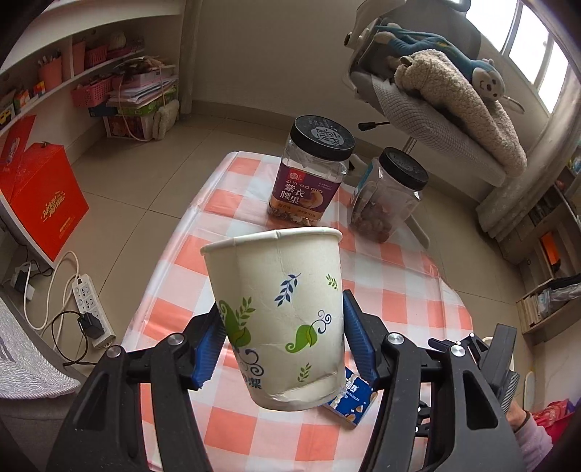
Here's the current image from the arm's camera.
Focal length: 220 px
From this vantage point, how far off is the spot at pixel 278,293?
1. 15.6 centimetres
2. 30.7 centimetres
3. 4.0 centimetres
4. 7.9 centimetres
4.

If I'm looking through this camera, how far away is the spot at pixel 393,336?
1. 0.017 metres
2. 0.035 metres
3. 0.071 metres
3.

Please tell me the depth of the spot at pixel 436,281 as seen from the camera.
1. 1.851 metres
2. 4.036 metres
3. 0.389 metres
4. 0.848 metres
3.

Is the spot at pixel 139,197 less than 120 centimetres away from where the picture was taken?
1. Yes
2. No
1.

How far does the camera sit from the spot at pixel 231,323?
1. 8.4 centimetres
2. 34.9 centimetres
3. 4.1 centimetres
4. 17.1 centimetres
1.

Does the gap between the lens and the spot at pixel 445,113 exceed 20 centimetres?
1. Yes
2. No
1.

